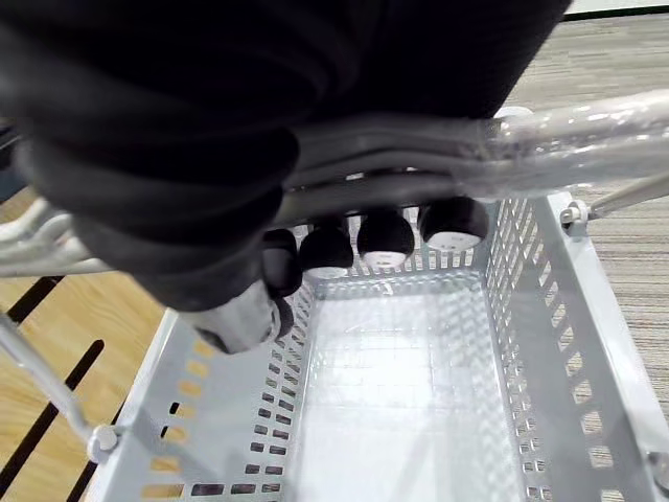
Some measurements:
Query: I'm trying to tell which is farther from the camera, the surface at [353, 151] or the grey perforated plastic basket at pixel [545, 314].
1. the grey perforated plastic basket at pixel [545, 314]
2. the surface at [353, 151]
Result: 1
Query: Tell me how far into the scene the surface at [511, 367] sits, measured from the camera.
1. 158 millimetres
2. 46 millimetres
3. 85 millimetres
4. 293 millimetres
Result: 4
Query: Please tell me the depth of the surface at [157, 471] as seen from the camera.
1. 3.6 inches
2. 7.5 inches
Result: 2
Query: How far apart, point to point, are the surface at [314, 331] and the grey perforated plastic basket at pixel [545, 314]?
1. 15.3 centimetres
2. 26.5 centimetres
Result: 2
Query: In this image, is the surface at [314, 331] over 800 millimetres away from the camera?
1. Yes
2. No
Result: 2
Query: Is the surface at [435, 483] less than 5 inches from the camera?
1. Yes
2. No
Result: 2
